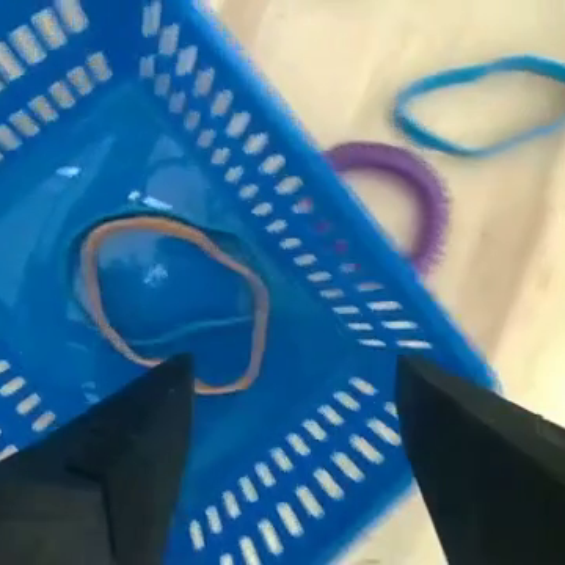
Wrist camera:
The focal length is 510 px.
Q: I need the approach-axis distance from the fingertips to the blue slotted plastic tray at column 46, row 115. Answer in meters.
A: I'd say 0.068 m.
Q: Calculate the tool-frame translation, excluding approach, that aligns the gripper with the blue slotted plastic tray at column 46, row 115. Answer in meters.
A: It's 0.075 m to the left and 0.050 m up in the gripper's frame.
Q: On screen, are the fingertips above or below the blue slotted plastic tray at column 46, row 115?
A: In the image, the fingertips are below the blue slotted plastic tray at column 46, row 115.
